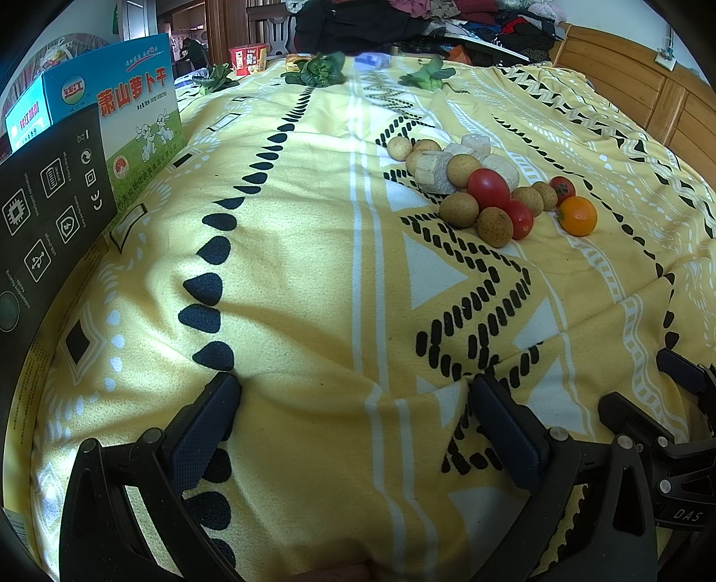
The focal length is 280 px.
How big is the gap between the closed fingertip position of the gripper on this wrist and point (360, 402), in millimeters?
44

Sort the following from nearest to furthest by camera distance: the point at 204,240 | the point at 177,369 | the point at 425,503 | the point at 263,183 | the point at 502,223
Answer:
the point at 425,503
the point at 177,369
the point at 204,240
the point at 502,223
the point at 263,183

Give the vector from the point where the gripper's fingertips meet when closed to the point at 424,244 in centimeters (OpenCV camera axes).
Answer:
(3.4, -6.2, 0.4)

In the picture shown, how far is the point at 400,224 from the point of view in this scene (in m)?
0.14

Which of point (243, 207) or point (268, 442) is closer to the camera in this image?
point (268, 442)

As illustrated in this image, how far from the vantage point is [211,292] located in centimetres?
10.4

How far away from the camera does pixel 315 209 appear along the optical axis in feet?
0.45

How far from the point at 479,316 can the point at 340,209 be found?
0.09m

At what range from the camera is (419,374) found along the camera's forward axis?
0.10 metres

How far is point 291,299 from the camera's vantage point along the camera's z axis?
0.11 m

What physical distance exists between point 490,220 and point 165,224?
188 millimetres

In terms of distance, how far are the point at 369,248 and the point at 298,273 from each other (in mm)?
35

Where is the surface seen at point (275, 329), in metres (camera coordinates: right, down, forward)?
(-0.031, 0.012, 0.101)

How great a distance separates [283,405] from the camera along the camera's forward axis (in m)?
0.09

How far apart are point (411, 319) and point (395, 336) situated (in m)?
0.01

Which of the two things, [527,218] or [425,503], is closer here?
[425,503]

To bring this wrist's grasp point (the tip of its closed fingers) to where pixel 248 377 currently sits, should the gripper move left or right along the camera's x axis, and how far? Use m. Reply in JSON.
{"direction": "left", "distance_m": 0.040}

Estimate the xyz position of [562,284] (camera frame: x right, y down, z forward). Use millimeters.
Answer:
(117, -8, 125)

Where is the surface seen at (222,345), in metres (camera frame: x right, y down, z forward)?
(-0.052, 0.018, 0.096)

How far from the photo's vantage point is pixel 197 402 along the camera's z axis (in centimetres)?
7.3

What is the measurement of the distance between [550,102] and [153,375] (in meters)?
0.93

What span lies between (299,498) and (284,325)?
0.206 ft

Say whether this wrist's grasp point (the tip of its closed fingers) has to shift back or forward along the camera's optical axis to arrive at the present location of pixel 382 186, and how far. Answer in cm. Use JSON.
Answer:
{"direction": "forward", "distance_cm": 4.7}

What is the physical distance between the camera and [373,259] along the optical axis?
0.399 feet

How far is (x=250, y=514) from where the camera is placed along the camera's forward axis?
61 millimetres

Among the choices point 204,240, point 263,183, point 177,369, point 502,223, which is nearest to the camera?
point 177,369

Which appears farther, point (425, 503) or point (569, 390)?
point (569, 390)
